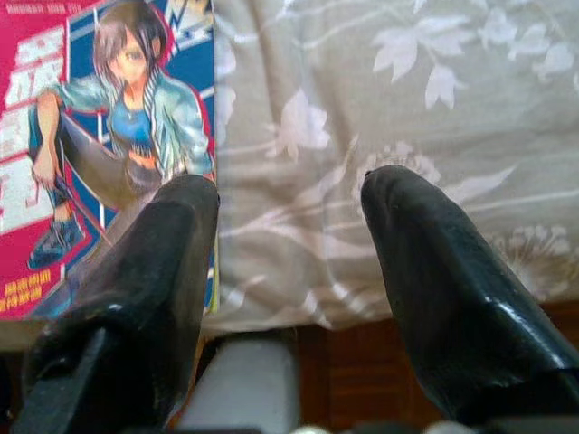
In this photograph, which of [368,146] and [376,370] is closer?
[368,146]

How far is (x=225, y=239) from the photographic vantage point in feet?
0.818

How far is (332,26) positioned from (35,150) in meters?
0.214

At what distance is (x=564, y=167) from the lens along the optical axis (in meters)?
0.251

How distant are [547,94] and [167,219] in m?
0.288

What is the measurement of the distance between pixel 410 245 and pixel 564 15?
11.38 inches

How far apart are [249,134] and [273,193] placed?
0.044 meters

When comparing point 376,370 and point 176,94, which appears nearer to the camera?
point 176,94

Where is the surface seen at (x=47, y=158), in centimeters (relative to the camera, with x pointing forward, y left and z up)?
(23.5, 15.5, 3.5)

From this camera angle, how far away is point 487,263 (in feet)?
0.195

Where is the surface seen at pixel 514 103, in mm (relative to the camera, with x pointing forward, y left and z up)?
(251, -159, 76)

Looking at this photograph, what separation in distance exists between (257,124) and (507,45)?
0.604 ft

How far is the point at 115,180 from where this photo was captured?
236 millimetres

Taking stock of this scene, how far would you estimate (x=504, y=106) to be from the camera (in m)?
0.251

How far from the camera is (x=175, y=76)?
239mm

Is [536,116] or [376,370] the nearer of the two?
[536,116]

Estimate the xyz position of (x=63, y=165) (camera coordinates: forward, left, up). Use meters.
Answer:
(0.235, 0.144, 0.030)

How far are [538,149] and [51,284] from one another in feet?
1.120

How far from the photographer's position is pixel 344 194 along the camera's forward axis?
252 millimetres

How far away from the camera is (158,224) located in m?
0.066

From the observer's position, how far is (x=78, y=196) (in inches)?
9.26
